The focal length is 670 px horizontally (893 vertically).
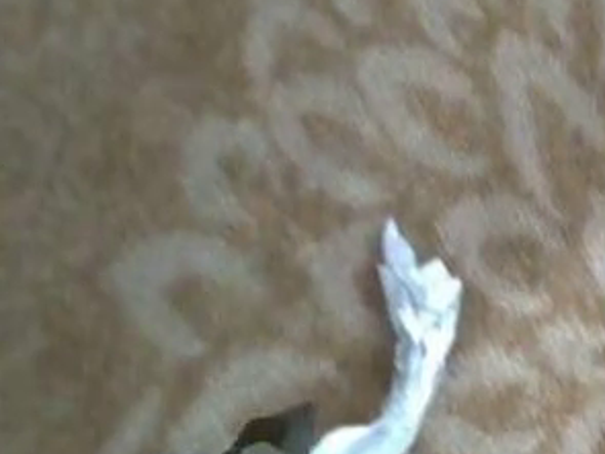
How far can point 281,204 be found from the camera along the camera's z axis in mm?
273

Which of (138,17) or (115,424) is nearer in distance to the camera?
(115,424)

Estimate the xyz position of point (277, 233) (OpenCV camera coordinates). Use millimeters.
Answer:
(-8, 2, 270)

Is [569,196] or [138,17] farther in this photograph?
[138,17]

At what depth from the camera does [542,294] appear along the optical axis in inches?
9.94

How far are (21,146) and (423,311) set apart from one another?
16.7cm

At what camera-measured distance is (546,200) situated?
10.25 inches

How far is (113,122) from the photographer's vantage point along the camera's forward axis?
0.288m

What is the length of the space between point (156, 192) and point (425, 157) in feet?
0.352

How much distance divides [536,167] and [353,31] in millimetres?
89

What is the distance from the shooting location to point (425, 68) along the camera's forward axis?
0.278 m

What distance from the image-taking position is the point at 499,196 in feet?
0.862

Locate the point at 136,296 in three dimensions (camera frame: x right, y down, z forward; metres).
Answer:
(-0.061, 0.020, 0.271)

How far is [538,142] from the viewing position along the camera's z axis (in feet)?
0.872

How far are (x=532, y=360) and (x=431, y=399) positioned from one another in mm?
41

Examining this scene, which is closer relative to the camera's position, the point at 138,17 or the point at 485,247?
the point at 485,247

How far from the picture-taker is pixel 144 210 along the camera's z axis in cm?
27.9

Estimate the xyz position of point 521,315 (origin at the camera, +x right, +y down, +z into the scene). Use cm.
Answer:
(8.6, 2.6, 25.2)

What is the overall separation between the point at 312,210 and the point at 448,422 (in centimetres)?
8.2

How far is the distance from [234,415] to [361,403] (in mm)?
47

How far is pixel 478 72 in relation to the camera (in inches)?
10.83
